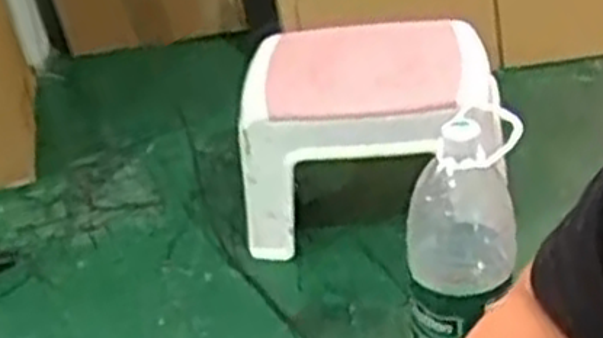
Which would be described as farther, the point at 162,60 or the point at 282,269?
the point at 162,60

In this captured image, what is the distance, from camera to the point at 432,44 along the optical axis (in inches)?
47.20

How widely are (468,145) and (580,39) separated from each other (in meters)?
0.68

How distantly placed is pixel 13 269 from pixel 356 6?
58.6 centimetres

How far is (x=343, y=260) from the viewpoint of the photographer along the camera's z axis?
3.907 ft

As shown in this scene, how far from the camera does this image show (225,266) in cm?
122.0

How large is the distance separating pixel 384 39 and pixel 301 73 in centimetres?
11.5

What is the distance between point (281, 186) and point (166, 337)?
0.719 feet

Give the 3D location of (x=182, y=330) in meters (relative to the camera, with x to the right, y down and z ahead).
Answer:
(-0.138, 0.187, 1.141)

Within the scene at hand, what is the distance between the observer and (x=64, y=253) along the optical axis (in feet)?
4.22

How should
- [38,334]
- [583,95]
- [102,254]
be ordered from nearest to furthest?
[38,334]
[102,254]
[583,95]

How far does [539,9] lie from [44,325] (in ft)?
2.66

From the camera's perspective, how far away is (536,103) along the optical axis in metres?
1.44

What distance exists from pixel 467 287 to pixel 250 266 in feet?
1.17

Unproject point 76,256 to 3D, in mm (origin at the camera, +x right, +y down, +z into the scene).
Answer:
(-293, 113, 1281)

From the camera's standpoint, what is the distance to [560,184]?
4.754ft

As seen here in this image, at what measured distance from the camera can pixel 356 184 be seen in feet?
4.38

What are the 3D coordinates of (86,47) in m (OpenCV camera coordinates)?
(-0.396, -0.225, 1.826)

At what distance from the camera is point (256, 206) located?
1160mm

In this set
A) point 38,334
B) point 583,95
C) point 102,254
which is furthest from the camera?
point 583,95

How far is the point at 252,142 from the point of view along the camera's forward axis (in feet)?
3.64

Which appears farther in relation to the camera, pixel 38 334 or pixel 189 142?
pixel 189 142
